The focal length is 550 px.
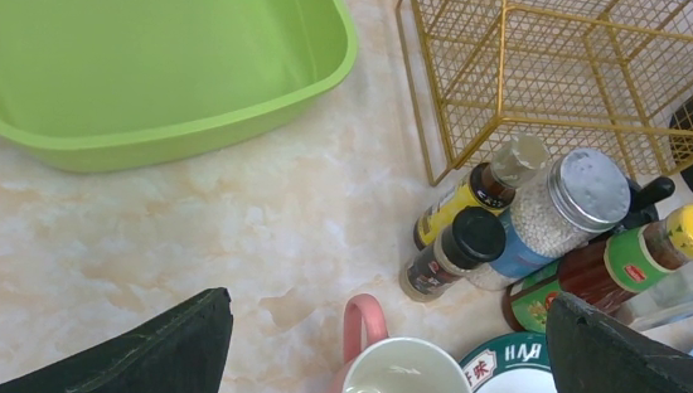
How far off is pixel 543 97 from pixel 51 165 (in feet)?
1.56

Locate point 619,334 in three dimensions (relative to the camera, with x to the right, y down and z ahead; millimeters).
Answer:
(54, 27, 103)

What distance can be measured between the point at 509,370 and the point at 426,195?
0.17 m

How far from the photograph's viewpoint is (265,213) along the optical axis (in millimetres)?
441

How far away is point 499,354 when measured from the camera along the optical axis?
0.42 metres

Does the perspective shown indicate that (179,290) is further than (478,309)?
No

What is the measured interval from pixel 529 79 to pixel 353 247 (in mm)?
299

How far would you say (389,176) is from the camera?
490mm

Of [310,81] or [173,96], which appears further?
[310,81]

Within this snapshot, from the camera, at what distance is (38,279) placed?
0.37 meters

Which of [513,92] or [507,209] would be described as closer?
[507,209]

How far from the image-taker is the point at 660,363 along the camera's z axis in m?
0.09

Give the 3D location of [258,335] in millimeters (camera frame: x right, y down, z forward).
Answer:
(-63, 102, 396)

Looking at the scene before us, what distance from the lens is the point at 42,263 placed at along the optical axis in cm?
37.9

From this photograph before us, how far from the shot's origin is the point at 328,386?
393 mm

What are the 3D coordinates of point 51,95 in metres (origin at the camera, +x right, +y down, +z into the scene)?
(-0.223, -0.076, 0.433)

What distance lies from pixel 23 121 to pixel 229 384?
24.5 cm

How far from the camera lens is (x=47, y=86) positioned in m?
0.44

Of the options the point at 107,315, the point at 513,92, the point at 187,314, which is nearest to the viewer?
the point at 187,314

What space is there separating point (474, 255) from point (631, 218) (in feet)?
0.47

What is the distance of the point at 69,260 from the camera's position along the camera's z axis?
1.263 ft

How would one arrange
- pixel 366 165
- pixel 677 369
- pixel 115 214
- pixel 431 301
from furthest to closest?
pixel 366 165
pixel 431 301
pixel 115 214
pixel 677 369

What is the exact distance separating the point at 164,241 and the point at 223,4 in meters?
0.24
